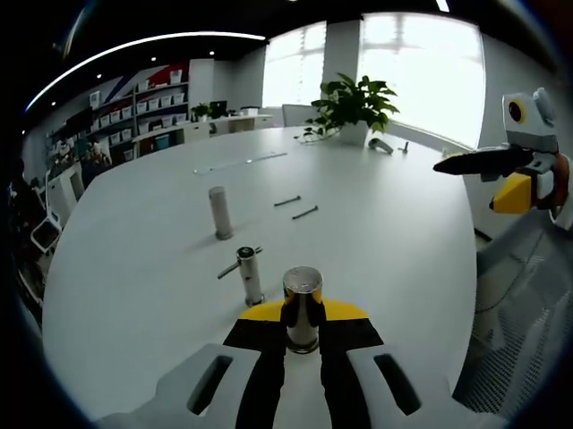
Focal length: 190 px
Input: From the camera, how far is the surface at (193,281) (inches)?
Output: 6.6 inches
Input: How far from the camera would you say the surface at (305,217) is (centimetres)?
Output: 27.9 centimetres
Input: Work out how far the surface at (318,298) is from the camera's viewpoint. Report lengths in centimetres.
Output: 9.1 centimetres
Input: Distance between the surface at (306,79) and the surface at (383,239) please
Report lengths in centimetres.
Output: 360.1 centimetres
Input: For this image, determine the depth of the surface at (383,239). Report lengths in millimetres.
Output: 243 millimetres
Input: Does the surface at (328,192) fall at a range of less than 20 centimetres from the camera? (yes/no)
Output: No
